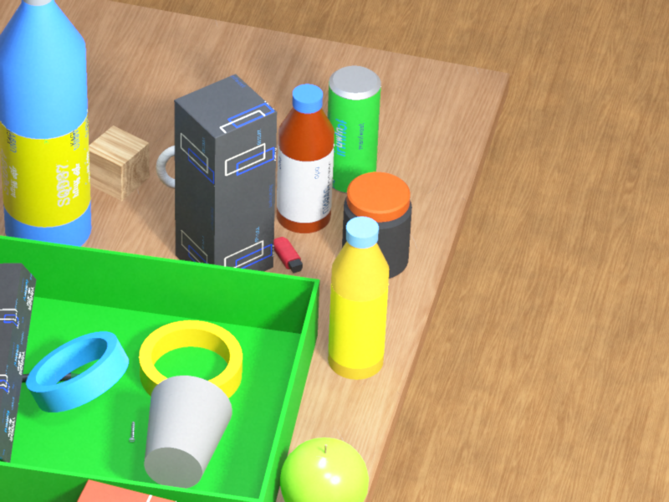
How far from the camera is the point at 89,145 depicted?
298.9 centimetres

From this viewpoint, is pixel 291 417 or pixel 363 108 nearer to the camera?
pixel 291 417

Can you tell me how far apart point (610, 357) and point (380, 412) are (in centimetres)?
100.4

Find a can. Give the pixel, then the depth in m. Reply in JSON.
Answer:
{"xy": [354, 123], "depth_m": 2.949}

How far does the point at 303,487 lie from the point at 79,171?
447 millimetres

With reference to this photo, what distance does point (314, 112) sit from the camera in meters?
2.881

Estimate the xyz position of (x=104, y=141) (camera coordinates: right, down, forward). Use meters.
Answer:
(-0.237, -0.112, 2.995)

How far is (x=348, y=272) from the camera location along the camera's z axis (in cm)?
273.1

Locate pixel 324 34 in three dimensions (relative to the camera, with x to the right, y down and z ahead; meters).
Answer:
(-0.015, -0.314, 4.219)

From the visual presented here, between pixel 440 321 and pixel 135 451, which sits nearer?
pixel 135 451

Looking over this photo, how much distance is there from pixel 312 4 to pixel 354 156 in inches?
52.00

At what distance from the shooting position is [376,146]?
2993 millimetres

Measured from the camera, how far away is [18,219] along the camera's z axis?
2908 millimetres

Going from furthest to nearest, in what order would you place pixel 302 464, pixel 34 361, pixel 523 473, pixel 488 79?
pixel 523 473 → pixel 488 79 → pixel 34 361 → pixel 302 464

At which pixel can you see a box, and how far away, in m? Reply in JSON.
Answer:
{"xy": [225, 176], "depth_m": 2.802}

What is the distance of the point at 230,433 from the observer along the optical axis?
2751 mm

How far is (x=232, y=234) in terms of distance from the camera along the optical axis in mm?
2859

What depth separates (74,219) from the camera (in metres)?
2.913

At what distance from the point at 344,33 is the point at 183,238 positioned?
1.363 metres
